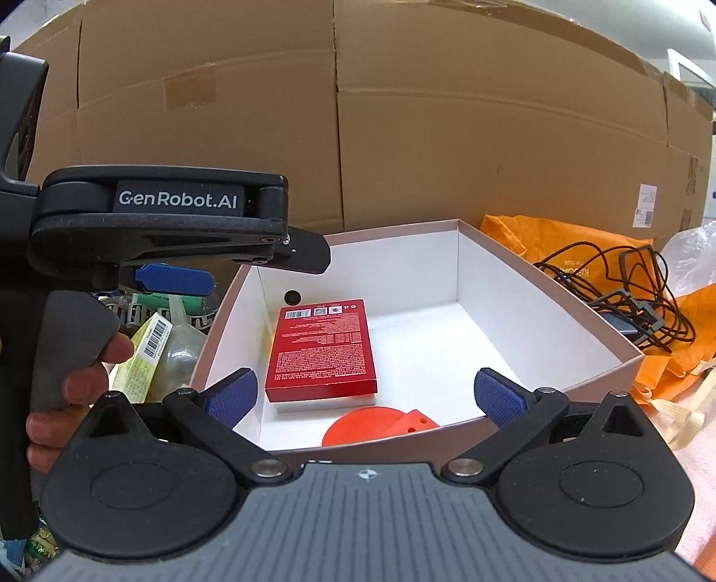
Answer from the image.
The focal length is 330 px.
1. The point at (566, 96): how much farther than the red carton @ (320, 354) in inches? Just the number.
2.4
2. The point at (493, 283): how much farther than the white box @ (551, 282) in inches? Just the number.
4.0
3. The point at (548, 323): how much farther than the point at (217, 395) in inches? Just the number.
6.1
4. The point at (201, 277): how much farther than the point at (623, 451) in inches? Just the number.
5.7
5. 1 in — is the point at (100, 419) closer than that to the camera?
no
